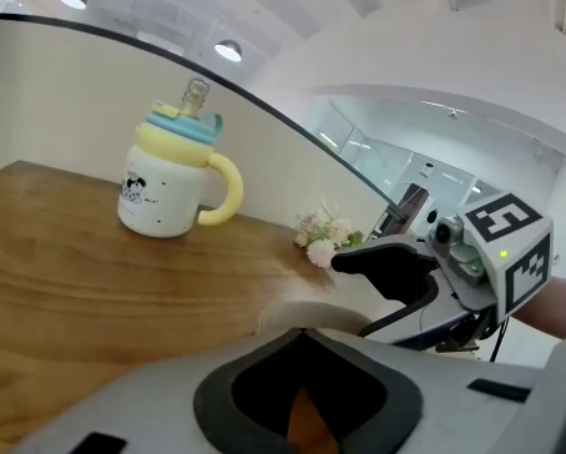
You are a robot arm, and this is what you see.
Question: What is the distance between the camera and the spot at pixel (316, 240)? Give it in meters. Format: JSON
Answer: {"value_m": 0.424}

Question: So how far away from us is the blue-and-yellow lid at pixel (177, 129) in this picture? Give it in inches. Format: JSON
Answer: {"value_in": 7.8}

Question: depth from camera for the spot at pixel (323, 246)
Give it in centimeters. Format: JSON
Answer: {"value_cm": 40.5}

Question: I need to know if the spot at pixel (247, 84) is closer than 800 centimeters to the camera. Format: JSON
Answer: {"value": true}

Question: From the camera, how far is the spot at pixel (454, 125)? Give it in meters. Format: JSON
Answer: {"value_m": 2.173}

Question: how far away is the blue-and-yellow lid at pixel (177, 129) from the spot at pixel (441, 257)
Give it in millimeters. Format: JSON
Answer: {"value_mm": 311}

